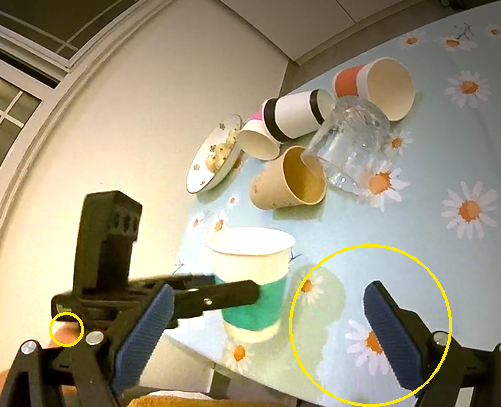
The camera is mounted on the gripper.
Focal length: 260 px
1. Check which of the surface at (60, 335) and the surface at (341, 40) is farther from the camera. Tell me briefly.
Looks like the surface at (341, 40).
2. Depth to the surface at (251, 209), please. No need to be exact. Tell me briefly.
That's 0.42 m.
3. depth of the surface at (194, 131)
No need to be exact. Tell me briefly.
The surface at (194, 131) sits about 1.00 m away.
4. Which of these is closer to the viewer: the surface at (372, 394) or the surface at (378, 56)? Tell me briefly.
The surface at (372, 394) is nearer.
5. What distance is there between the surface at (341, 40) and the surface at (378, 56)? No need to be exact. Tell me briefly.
Around 1.26 m, point to point.
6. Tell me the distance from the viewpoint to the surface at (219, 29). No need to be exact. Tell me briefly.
It's about 1.20 m away.
